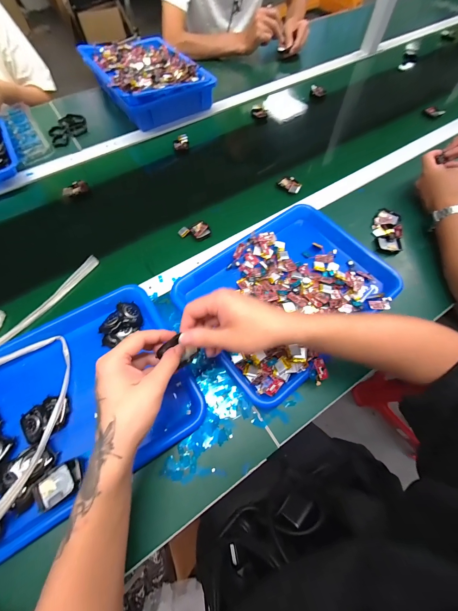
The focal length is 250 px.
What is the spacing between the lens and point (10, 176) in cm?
53.6

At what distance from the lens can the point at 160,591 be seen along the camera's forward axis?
24.30 inches

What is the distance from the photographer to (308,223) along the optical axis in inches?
18.99

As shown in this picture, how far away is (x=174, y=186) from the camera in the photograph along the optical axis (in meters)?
0.822

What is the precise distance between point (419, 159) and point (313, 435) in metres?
0.611

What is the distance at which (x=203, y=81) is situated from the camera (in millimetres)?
619

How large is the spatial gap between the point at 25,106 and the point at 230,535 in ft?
3.658

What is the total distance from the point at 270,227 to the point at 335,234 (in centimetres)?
12.5

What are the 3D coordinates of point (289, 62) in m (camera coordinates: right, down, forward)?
(0.201, -0.813, 0.819)

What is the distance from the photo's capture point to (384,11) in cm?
71.4

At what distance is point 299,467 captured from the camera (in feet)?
1.397

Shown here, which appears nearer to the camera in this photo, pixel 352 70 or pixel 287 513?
pixel 287 513

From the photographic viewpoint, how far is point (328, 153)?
1.125 metres

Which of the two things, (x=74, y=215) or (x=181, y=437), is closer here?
(x=181, y=437)

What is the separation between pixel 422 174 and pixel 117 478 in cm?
69.6

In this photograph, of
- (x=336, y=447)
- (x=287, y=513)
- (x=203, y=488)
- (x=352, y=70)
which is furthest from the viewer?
(x=352, y=70)

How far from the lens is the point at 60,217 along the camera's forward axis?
0.999m

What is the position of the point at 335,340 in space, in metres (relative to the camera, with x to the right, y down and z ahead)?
(0.118, 0.038, 0.270)

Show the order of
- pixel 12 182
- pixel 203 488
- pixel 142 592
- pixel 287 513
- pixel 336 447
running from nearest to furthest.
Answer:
pixel 203 488, pixel 287 513, pixel 336 447, pixel 12 182, pixel 142 592

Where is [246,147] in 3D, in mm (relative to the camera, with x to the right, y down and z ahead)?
(93, -823, 1280)

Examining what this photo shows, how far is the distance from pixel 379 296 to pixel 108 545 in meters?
0.463

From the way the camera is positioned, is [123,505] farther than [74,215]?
No

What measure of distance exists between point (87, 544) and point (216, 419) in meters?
0.179
